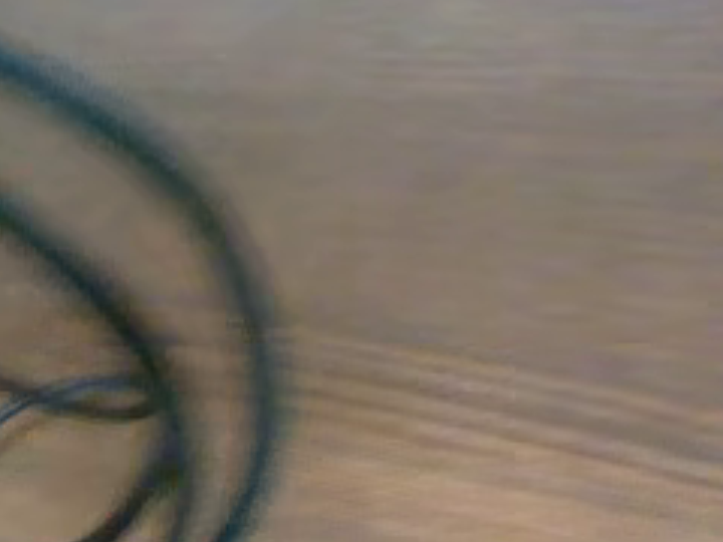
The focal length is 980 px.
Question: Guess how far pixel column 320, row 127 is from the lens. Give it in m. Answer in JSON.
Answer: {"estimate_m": 0.475}

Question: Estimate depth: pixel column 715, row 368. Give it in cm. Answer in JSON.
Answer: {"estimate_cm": 38.4}

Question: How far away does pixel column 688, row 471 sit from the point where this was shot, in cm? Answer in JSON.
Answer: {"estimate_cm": 36.4}

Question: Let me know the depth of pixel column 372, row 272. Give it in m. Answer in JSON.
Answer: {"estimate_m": 0.427}

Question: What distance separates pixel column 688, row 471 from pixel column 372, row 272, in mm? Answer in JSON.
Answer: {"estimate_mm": 139}

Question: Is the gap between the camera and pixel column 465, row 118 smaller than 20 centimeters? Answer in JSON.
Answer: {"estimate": false}

